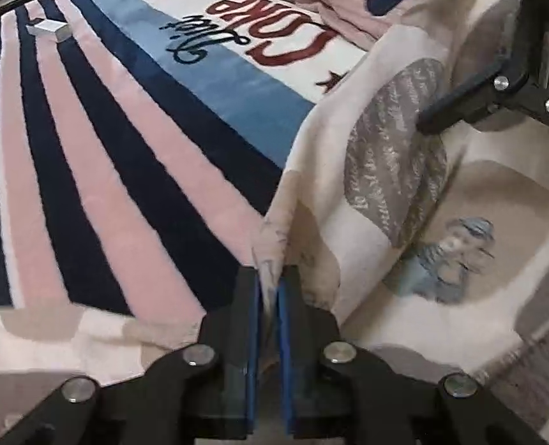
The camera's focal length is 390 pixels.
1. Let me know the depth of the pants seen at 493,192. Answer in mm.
197 millimetres from the camera.
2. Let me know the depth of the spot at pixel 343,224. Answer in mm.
152 millimetres from the camera.
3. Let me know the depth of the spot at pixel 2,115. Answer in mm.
374 millimetres from the camera.
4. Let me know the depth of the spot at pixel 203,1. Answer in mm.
500 millimetres from the camera.
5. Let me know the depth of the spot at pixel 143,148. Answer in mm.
297 millimetres from the camera.
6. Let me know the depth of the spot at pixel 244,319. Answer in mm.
98 millimetres from the camera.
